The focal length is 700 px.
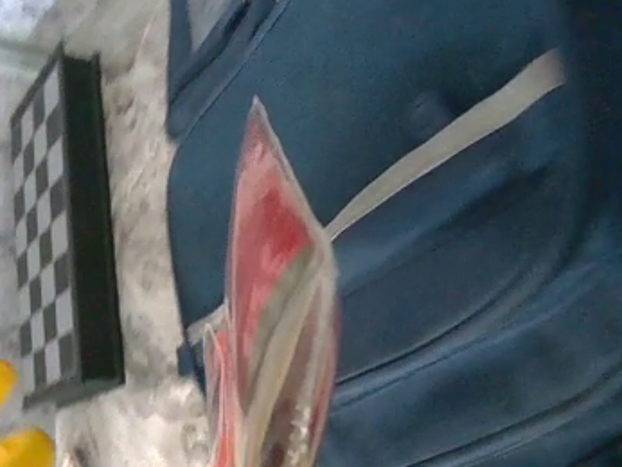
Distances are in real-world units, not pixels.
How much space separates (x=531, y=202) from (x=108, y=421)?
57.0cm

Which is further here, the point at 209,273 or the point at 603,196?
the point at 209,273

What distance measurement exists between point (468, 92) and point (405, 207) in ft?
0.126

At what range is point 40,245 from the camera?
2.389ft

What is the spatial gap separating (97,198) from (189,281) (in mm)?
380

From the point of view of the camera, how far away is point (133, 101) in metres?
0.671

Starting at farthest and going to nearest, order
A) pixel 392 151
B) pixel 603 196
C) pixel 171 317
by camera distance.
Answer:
pixel 171 317 → pixel 392 151 → pixel 603 196

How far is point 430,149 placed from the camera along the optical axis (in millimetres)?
217

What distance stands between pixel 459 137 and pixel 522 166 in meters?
0.022

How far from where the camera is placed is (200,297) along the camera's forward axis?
33.0 cm

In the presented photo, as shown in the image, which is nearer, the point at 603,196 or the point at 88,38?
the point at 603,196

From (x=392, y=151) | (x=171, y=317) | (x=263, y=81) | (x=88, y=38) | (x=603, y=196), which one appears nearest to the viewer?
(x=603, y=196)

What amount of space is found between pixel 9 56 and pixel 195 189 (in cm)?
62.3

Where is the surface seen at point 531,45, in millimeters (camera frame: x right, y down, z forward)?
(58, -50, 196)

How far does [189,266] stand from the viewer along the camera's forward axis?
34.3 centimetres

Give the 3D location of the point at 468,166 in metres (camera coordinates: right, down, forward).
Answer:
(0.044, -0.019, 0.205)

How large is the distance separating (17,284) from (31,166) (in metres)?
0.136

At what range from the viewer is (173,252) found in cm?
35.7

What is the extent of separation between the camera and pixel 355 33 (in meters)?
0.260

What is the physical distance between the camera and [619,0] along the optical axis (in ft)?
0.628

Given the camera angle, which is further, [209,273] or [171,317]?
[171,317]

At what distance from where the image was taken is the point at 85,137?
702mm

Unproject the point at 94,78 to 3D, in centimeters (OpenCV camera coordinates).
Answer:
(-22.7, -16.2, 73.2)
